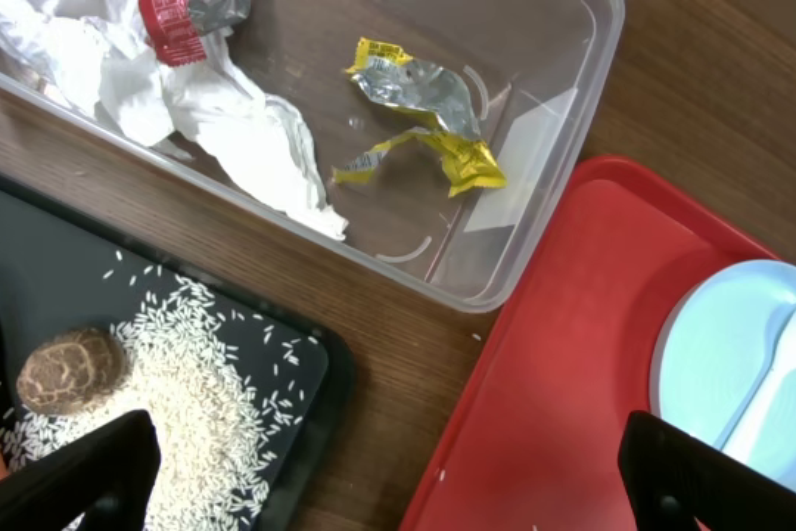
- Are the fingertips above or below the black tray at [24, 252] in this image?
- Below
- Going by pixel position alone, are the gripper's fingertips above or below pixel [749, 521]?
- Above
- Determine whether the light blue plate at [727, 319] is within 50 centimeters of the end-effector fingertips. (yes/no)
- Yes
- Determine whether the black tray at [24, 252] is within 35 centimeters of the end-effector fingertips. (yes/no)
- Yes
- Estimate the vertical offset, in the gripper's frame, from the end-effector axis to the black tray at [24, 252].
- Down 3.5 centimeters
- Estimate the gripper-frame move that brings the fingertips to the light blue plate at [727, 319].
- Right 24.9 centimeters, down 11.8 centimeters, forward 23.0 centimeters
